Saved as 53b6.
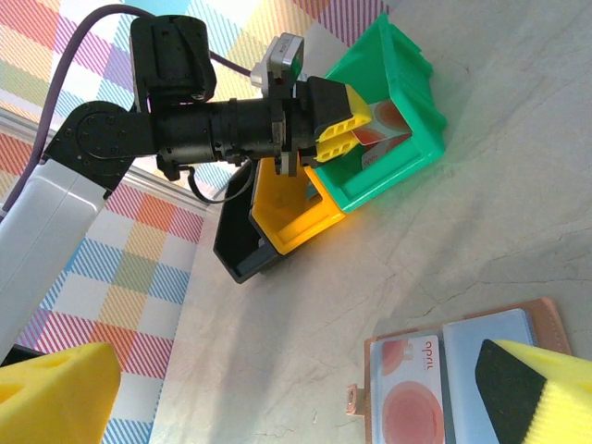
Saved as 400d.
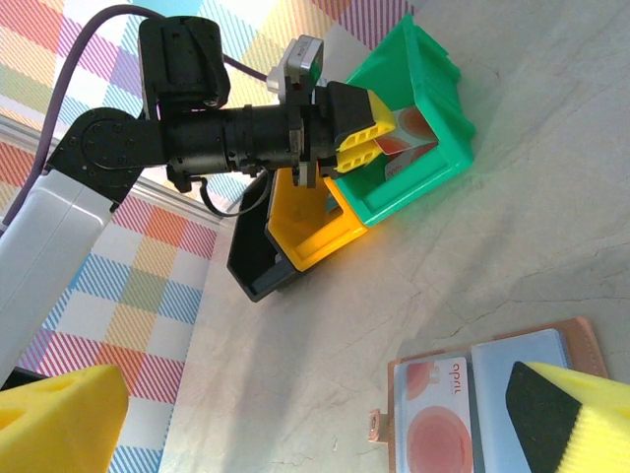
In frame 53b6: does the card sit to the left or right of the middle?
right
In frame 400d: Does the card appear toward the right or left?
right
